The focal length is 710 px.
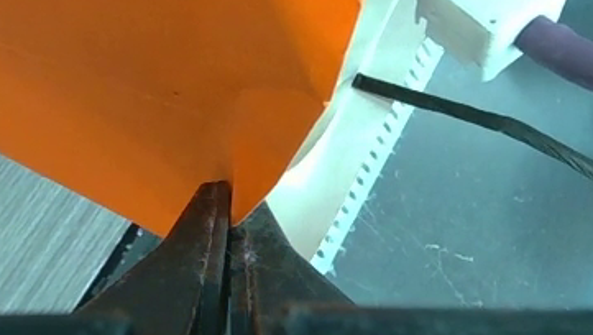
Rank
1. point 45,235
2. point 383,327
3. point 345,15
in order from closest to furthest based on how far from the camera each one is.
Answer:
point 383,327
point 345,15
point 45,235

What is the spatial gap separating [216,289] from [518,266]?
0.55 meters

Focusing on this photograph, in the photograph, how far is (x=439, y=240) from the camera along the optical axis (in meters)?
0.53

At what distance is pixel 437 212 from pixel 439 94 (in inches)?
3.36

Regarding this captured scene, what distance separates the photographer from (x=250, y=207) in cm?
12.8

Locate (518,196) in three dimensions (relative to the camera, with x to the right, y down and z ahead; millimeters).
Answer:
(178, 22, 594)

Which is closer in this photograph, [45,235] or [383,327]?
[383,327]

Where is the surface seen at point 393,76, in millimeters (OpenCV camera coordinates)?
(64, -62, 481)

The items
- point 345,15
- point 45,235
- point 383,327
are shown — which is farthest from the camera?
point 45,235

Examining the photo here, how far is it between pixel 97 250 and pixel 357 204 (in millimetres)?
183

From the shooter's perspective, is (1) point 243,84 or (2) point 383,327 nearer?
(2) point 383,327

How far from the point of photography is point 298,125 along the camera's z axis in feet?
0.35

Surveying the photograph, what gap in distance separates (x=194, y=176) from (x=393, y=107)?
36.0cm

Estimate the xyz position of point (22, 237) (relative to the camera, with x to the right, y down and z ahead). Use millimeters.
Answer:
(-128, 33, 325)

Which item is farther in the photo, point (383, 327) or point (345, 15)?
point (345, 15)

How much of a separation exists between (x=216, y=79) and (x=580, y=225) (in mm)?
623

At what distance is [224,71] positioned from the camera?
0.340 feet

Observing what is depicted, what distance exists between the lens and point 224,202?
4.96 inches

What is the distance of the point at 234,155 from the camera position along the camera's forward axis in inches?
4.83

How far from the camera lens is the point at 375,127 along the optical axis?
1.554 ft

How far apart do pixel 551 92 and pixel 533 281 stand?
0.524 ft

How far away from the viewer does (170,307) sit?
0.08m

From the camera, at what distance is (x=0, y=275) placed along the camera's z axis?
319 mm
